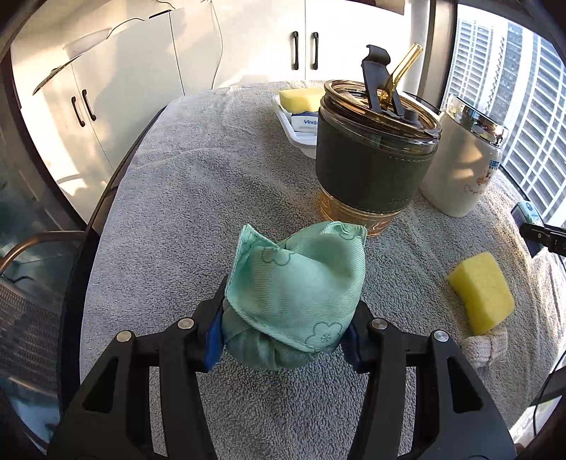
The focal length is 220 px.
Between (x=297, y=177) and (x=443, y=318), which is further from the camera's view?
(x=297, y=177)

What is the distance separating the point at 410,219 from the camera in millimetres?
188

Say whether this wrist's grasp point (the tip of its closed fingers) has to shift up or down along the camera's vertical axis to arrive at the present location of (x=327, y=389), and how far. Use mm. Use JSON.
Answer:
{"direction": "down", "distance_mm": 68}

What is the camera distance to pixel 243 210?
202 mm

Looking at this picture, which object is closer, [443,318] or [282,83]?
[443,318]

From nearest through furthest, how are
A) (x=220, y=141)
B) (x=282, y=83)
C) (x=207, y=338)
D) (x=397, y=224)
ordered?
1. (x=207, y=338)
2. (x=397, y=224)
3. (x=220, y=141)
4. (x=282, y=83)

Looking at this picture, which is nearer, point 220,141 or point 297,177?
point 297,177

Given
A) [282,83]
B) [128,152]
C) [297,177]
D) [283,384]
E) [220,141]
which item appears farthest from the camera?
[282,83]

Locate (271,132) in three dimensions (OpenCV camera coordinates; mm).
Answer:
(-14, -138, 299)

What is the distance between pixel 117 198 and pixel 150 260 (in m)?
0.130

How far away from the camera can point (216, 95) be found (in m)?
0.446

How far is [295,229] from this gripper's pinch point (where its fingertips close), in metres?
0.064

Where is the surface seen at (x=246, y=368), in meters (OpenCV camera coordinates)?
(-0.022, 0.091, 0.117)

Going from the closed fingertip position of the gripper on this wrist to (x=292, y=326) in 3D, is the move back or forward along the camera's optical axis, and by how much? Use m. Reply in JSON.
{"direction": "back", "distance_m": 0.053}

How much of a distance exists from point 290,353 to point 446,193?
21.6 centimetres

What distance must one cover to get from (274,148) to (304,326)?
0.776 ft

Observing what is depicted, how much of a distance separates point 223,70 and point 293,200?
0.559 metres

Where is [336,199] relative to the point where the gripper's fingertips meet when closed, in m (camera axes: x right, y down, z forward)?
(0.040, -0.054, 0.021)

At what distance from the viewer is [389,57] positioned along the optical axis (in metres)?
0.102

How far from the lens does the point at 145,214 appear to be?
0.205m

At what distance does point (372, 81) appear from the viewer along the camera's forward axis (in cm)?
11.1

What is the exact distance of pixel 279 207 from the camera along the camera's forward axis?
0.654 ft

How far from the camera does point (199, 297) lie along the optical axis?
0.490ft

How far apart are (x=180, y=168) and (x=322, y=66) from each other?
0.579 m

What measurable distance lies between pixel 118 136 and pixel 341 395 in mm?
878

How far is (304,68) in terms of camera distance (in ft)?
1.780

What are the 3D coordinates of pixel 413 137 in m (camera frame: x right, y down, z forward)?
(0.073, -0.048, 0.097)
